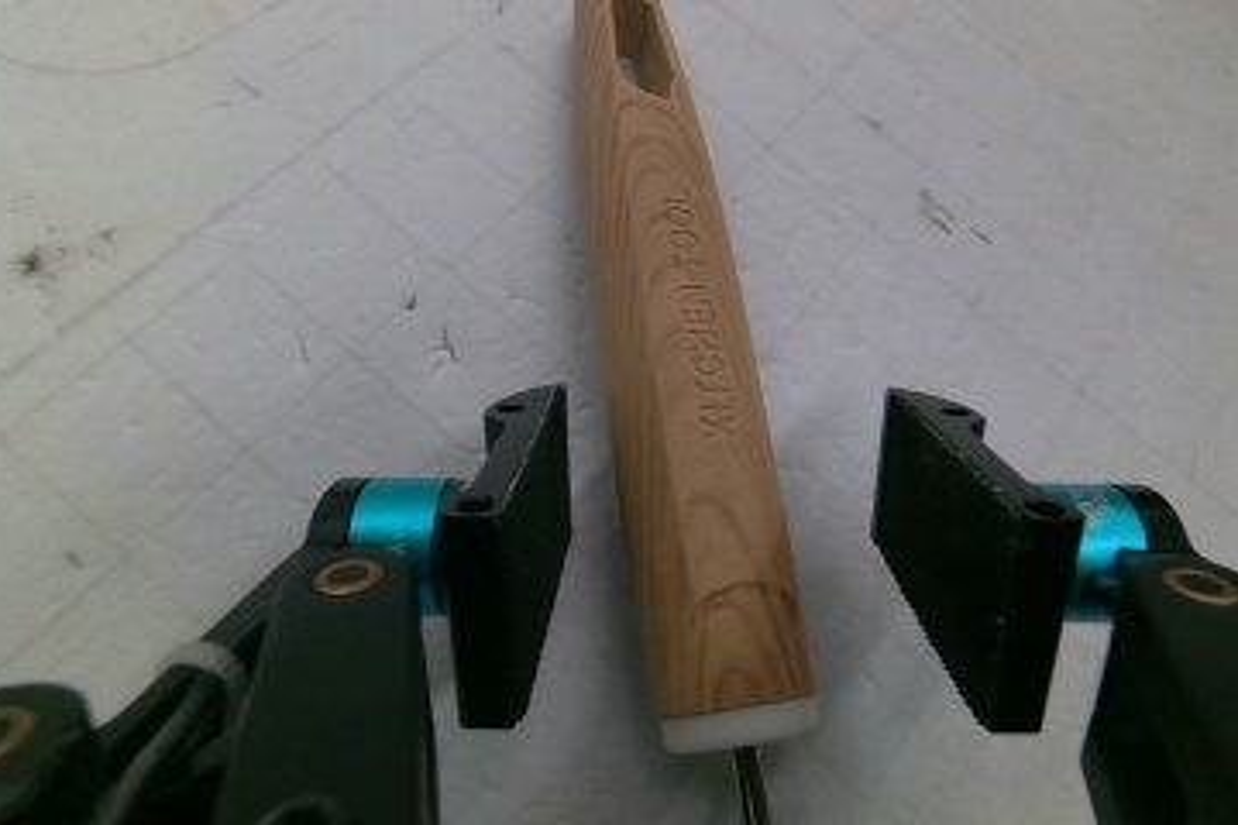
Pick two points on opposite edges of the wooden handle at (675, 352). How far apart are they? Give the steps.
Real span ≈ 2.1 cm
Endpoints: (602, 365), (747, 340)
Apparent span = √((747 - 602)² + (365 - 340)²) = 147 px
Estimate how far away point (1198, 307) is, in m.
0.14
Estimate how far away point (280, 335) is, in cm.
11.0
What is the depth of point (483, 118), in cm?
12.8
